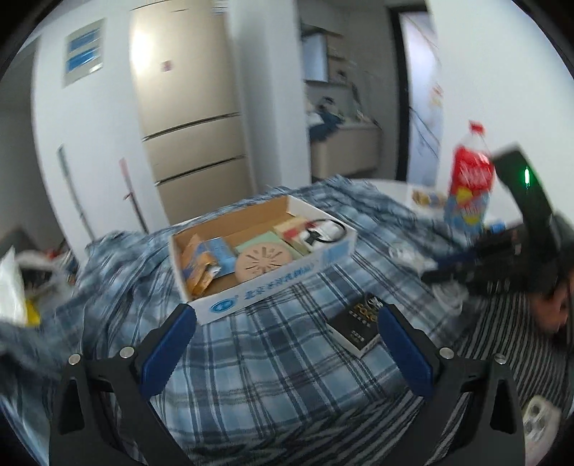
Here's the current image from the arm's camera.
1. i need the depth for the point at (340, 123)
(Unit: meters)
1.437 meters
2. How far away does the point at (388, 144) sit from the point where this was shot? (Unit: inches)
72.7 inches
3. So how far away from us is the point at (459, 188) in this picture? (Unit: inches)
11.9 inches
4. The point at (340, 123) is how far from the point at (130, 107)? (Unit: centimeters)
152.4 centimeters
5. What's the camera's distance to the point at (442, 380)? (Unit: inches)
1.8 inches
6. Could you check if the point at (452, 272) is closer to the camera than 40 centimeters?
Yes
